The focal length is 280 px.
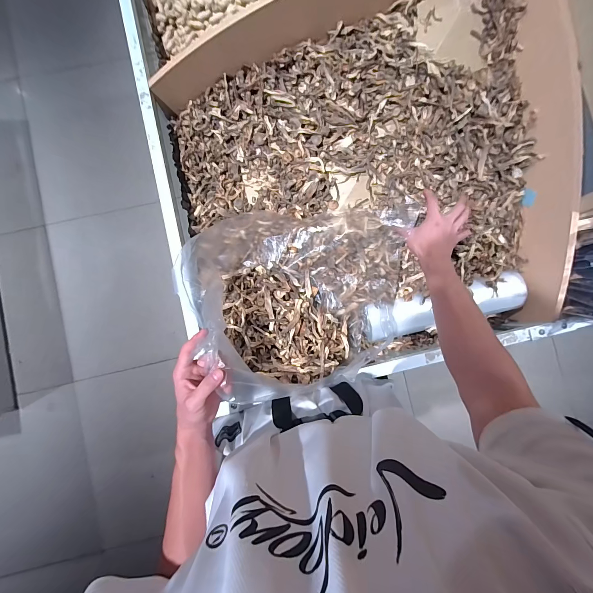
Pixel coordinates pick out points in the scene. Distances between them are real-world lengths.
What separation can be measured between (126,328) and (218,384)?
5.104ft

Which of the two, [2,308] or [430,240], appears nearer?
[430,240]

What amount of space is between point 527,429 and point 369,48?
0.678 m

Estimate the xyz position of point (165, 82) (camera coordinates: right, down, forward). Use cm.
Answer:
(-30.2, -49.4, 65.2)

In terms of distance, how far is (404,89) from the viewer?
1.795ft

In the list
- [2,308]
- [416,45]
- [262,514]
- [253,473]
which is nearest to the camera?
[262,514]

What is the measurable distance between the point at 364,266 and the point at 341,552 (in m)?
0.491

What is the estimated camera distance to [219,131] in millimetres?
659

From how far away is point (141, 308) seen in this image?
1.684 metres

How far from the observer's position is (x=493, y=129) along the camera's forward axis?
564mm

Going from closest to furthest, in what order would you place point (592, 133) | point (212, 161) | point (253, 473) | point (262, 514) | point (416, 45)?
point (262, 514)
point (253, 473)
point (592, 133)
point (416, 45)
point (212, 161)

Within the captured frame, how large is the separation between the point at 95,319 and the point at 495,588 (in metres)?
1.871

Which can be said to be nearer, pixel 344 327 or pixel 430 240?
pixel 430 240

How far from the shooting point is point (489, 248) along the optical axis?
64.1cm

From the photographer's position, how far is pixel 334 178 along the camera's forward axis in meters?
0.601

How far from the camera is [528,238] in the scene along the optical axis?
634mm

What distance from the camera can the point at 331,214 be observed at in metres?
0.598

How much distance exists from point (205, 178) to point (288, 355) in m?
0.478

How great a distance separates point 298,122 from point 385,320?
455 millimetres

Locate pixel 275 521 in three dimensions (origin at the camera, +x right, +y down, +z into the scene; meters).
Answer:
(-0.018, 0.186, 0.233)

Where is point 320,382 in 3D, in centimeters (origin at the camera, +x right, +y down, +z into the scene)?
(4.4, 16.1, 52.5)

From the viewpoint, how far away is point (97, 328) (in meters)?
1.576

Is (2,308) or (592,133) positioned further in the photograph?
(2,308)
